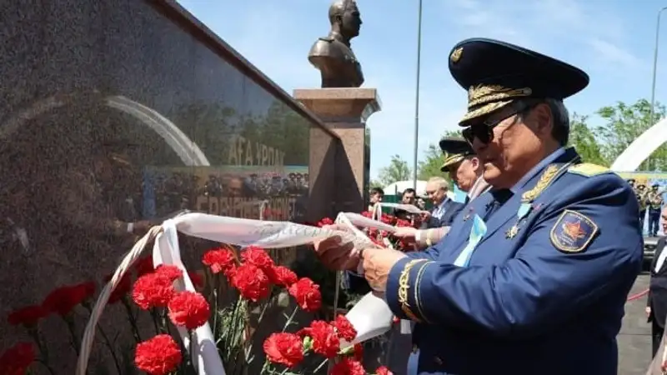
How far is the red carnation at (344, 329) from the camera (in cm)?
192.0
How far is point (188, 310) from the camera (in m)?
1.481
